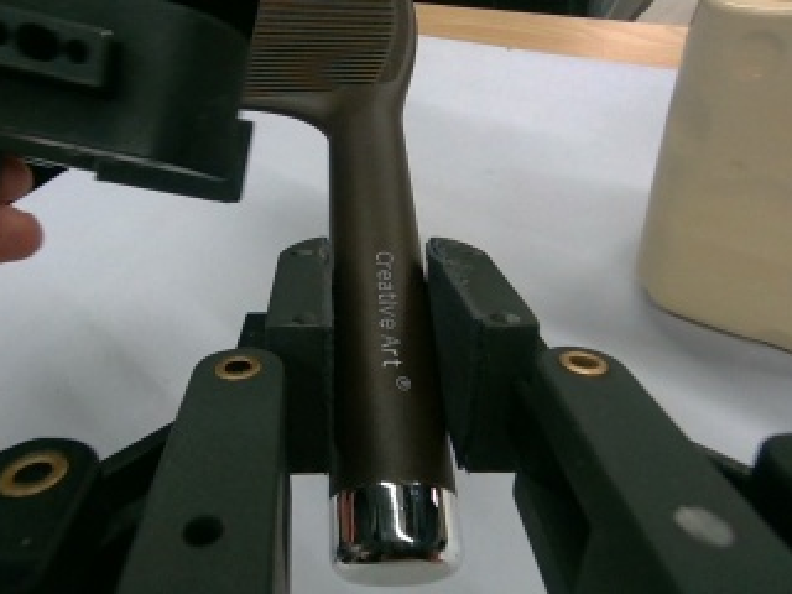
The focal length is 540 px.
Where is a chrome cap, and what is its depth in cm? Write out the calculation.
Location: (394, 520)
Endpoints: (332, 534), (456, 534)
Apparent size = 456 - 332 = 124 px
Physical size: about 1.6 cm
Distance = focal length * physical size / apparent size = 540 * 1.6 / 124 = 7.0 cm
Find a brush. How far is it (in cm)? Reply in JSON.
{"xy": [332, 45], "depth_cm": 13.8}
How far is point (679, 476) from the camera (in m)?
0.05
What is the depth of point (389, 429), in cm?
7.3
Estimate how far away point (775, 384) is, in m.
0.17
